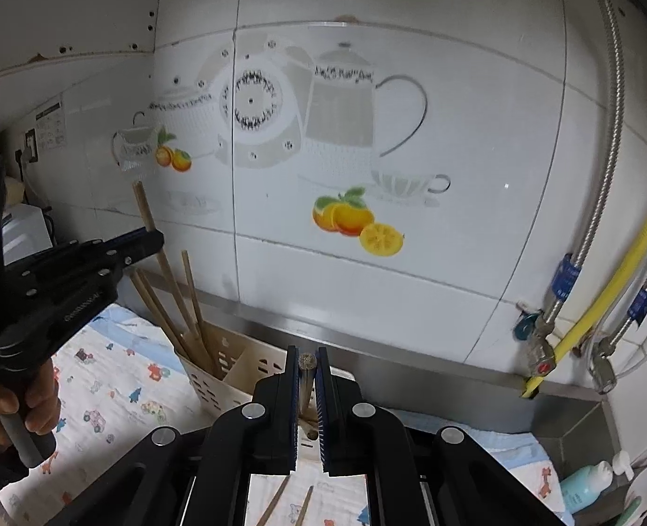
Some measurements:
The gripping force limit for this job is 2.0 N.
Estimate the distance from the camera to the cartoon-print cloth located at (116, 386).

~34.8 centimeters

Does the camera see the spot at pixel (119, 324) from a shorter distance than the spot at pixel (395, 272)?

no

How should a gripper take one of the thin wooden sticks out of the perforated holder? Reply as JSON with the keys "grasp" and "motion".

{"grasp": "pinch one stick gently near its exposed upper end", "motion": "pull it out along its length without tipping the holder"}

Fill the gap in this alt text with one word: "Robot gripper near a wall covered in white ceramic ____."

Tiles

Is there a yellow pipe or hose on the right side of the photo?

Yes, there is.

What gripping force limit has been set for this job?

The gripping force limit is 2.0 N.

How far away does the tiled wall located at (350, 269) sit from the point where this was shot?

~32.8 centimeters

